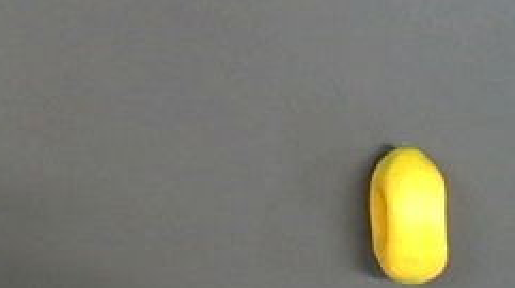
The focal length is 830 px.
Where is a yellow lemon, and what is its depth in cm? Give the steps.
Pixel: (409, 201)
Edge pixels: (409, 148), (409, 282)
Size in the image = 282 - 148 = 134 px
Actual size ~ 8.0 cm
Distance from the camera = focal length * actual size / size in the image = 830 * 8.0 / 134 = 49.6 cm
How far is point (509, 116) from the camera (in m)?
0.513
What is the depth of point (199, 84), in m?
0.518
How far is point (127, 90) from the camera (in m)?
0.522
